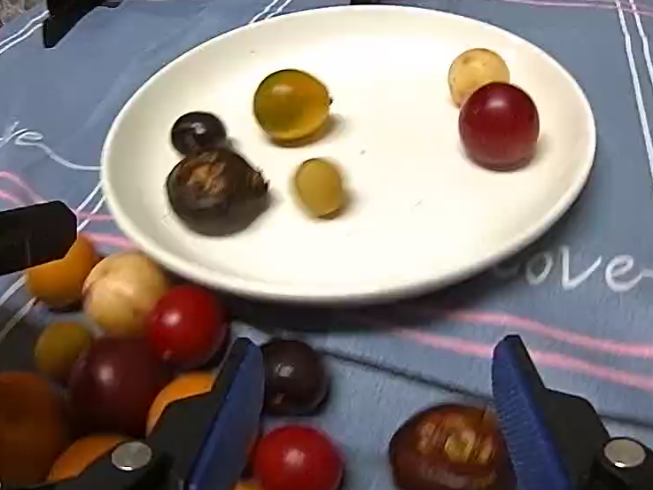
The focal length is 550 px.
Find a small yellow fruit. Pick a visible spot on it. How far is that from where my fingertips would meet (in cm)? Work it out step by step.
Where the fingertips would meet: pixel (385, 361), depth ≈ 12.9 cm
Small yellow fruit: pixel (478, 66), depth ≈ 29.1 cm
Ahead = object depth - fingertip depth = 29.1 - 12.9 = 16.2 cm
Right of the fingertips ≈ 5.3 cm
Down from the fingertips ≈ -11.7 cm
Straight-line distance = √(ahead² + right² + down²) = √(16.2² + 5.3² + (-11.7)²) = 20.7 cm
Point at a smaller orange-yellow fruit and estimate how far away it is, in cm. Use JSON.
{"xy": [56, 283], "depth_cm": 21.4}
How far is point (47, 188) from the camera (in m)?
0.292
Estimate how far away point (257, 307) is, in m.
0.219
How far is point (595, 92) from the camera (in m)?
0.318
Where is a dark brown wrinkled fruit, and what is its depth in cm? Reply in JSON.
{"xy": [449, 459], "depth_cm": 15.2}
